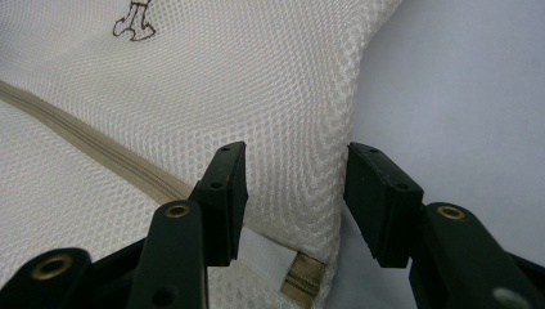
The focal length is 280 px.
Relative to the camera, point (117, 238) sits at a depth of 11.7 cm.
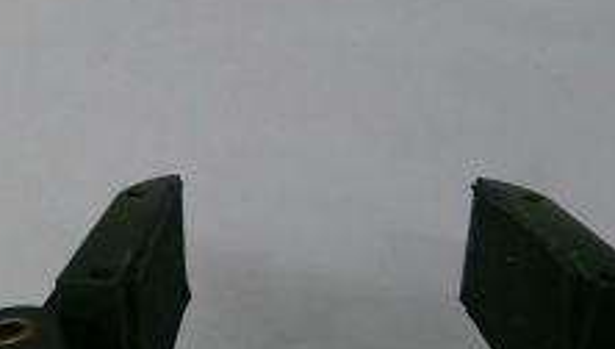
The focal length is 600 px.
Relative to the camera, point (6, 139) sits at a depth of 17.3 cm.
